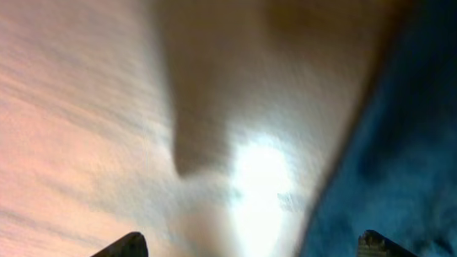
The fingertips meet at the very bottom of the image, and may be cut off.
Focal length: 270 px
sideways move needed to align with the garment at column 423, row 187?
A: 73 mm to the right B: 73 mm to the left
A
Along the gripper's pointing direction, how far is the fingertip plane from the garment?
A: 26 mm B: 9 mm C: 44 mm D: 15 mm
A
